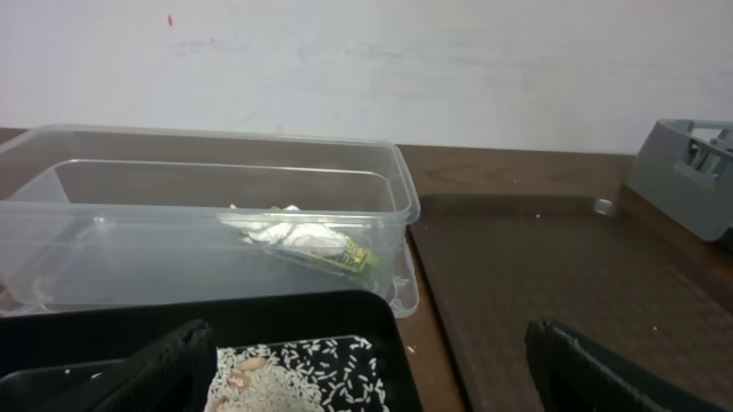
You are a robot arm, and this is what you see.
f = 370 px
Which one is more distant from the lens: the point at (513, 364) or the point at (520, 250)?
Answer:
the point at (520, 250)
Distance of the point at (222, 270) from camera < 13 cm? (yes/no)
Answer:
no
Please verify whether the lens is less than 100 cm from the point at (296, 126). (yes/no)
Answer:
yes
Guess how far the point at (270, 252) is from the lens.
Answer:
about 26.3 cm
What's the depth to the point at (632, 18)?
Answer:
about 54.5 cm
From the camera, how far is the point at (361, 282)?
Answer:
about 29.2 cm
